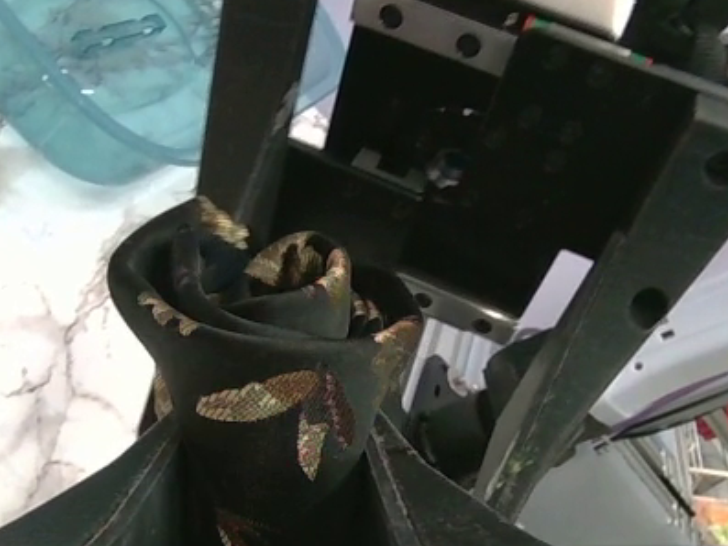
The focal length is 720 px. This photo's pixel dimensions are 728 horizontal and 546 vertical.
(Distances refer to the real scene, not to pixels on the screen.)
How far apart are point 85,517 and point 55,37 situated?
1.564 ft

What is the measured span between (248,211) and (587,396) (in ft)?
0.294

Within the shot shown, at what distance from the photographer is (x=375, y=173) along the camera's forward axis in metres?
0.199

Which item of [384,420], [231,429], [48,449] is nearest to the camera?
[231,429]

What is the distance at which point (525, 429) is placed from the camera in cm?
16.5

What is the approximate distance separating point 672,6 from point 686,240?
96 mm

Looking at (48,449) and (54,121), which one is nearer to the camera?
(48,449)

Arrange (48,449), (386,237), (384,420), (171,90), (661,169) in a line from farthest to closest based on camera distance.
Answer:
(171,90), (48,449), (386,237), (661,169), (384,420)

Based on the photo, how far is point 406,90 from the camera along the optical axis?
0.192 metres

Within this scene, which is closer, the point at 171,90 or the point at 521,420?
the point at 521,420

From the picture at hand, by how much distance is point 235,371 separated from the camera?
0.103m

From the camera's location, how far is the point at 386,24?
0.179 metres

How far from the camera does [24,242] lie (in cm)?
38.3

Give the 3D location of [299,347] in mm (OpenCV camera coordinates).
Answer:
(-9, 11, 102)

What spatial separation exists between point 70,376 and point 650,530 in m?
0.781

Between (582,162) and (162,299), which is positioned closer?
(162,299)

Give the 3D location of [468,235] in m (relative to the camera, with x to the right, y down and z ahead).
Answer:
(0.028, -0.010, 0.202)

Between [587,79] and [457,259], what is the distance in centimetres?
6.3

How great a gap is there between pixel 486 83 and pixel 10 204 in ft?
0.997

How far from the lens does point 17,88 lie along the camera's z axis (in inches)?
15.04

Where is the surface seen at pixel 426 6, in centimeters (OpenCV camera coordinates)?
(1.4, -6.2, 17.3)

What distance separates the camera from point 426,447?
1.874 feet

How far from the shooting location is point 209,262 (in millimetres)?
140
